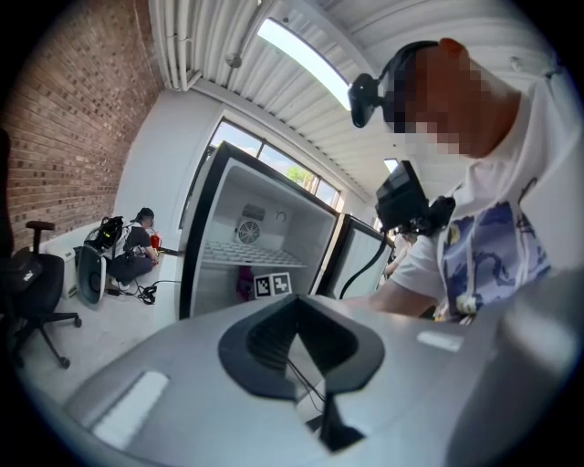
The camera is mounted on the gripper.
Along the camera's viewing axis, the surface at (346, 139) is two hundred ten centimetres out.
The surface at (284, 257) is at a depth of forty-eight centimetres.
The 3D distance between the surface at (315, 125) and the surface at (178, 178) comes to two hundred forty-one centimetres.
The surface at (356, 188) and the surface at (280, 135) sit about two hundred fifty-seven centimetres from each other.
The distance from the camera to the surface at (280, 135) is two hundred thirty-four centimetres.
Measured in 3D, the distance from the surface at (346, 139) to the surface at (284, 257) is two hundred fifty-two centimetres.
From the look of it, the surface at (178, 178) is one hundred seventy-four centimetres from the camera.
Of the surface at (356, 188) and the surface at (315, 125), the more remote from the camera is the surface at (356, 188).
